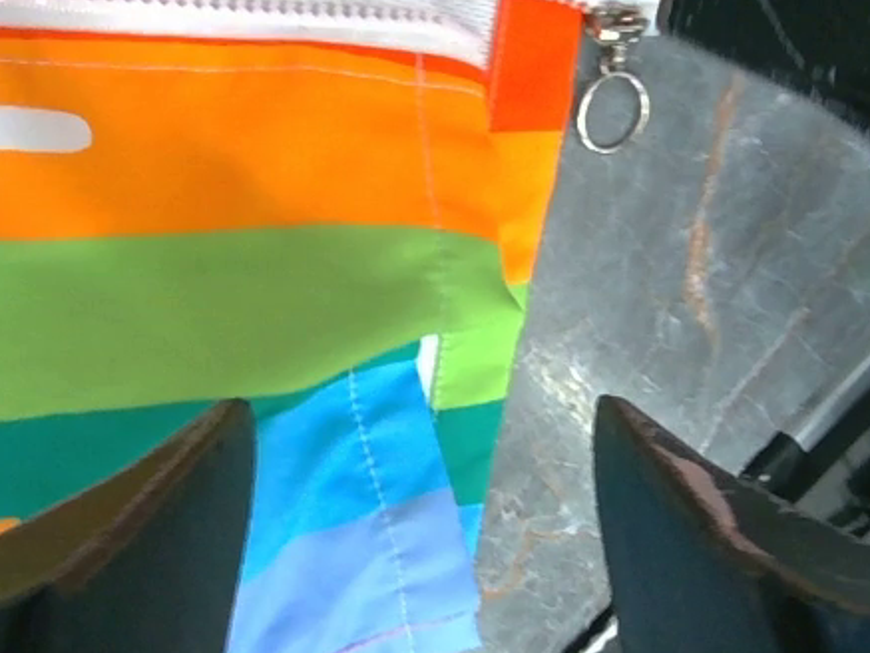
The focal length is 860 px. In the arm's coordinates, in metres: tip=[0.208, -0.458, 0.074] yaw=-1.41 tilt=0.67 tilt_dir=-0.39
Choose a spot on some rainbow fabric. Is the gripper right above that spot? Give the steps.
Rainbow fabric: pixel (267, 253)
Where the gripper would land: (338, 331)
Gap right in the picture ≈ -0.015 m
Gap up in the picture ≈ 0.020 m
Picture right, in the arm's axes = (cos(yaw), sin(yaw)) = (cos(-1.41), sin(-1.41)) = (0.160, -0.987)
Picture up, in the arm's axes = (-sin(yaw), cos(yaw)) = (0.987, 0.160)
Move = gap right × picture right + gap up × picture up = -0.015 × (0.160, -0.987) + 0.020 × (0.987, 0.160) = (0.017, 0.018) m
Goal = tip + move = (0.208, -0.458) + (0.017, 0.018) = (0.225, -0.440) m
Distance to move = √(0.017² + 0.018²) = 0.025 m
Lined up (within 0.02 m)? 0.025 ≥ 0.02, so no
